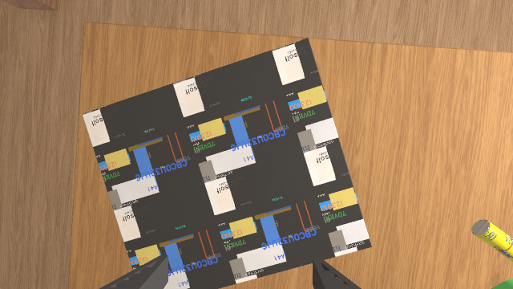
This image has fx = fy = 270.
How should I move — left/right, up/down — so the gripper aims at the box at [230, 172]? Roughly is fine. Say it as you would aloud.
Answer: left by two centimetres, then up by three centimetres
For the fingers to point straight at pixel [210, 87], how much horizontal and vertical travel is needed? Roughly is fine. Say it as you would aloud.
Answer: left by four centimetres, then up by eleven centimetres
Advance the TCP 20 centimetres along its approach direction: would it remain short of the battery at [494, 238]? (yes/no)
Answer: no
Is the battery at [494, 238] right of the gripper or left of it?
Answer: right
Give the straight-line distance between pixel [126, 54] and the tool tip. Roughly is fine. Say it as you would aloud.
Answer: thirty centimetres
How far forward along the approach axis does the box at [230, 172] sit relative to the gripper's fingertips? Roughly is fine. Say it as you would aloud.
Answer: eleven centimetres
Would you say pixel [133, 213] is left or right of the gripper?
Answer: left
